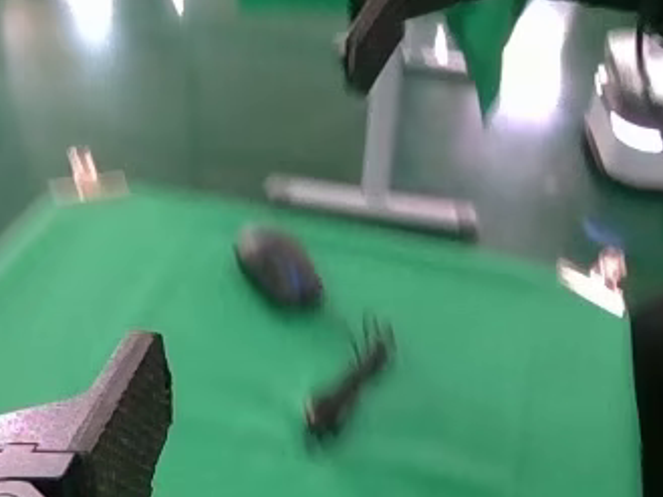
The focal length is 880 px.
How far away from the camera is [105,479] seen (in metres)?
0.125

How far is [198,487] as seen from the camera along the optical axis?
0.601 m

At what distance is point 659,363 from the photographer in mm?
775

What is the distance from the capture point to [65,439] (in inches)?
4.77
